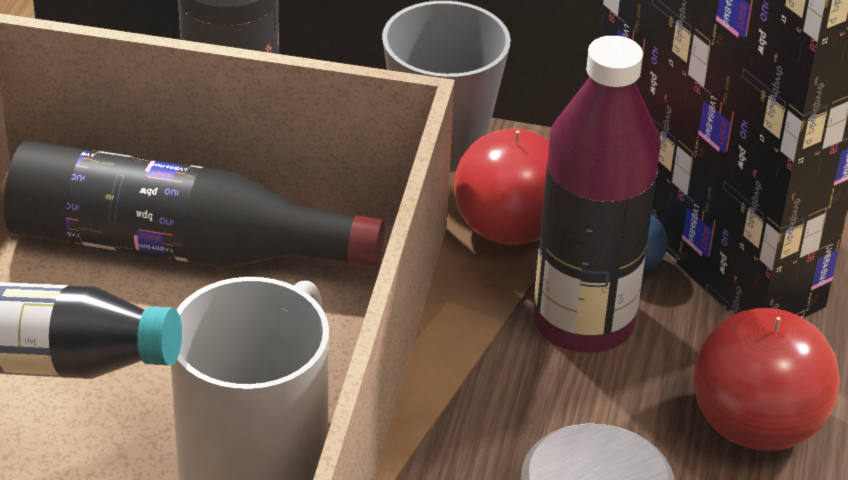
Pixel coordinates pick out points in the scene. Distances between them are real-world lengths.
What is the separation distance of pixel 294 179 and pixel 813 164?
13.16 inches

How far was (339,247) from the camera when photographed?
4.134 ft

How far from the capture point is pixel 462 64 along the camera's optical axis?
138.9 cm

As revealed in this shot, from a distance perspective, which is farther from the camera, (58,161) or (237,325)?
(58,161)

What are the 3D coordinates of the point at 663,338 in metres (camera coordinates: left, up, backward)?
(-0.147, -0.060, -1.267)

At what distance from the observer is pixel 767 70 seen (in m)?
1.165

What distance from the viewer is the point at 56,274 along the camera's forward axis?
1284mm

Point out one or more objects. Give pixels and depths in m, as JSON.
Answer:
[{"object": "mug", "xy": [251, 351], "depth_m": 1.161}]

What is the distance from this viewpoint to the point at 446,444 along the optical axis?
119.5cm

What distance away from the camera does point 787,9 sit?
113.0 cm

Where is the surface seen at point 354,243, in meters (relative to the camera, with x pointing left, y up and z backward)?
(0.042, -0.002, -1.257)

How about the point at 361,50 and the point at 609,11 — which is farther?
the point at 361,50

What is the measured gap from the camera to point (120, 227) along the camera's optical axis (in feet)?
4.145

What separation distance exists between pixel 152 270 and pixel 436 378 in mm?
197

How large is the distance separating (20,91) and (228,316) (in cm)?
26.9

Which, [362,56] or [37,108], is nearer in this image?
[37,108]

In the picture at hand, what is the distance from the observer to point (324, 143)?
50.99 inches

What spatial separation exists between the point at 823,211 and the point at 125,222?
16.58 inches
